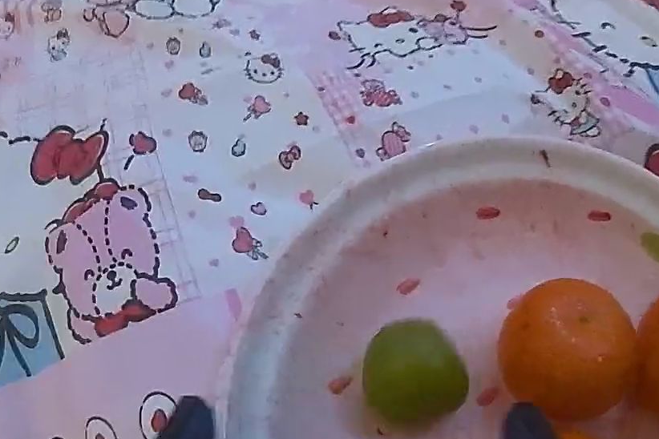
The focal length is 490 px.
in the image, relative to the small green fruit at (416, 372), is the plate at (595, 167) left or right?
right
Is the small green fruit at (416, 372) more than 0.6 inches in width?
yes
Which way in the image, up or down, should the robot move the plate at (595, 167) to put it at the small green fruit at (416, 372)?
down
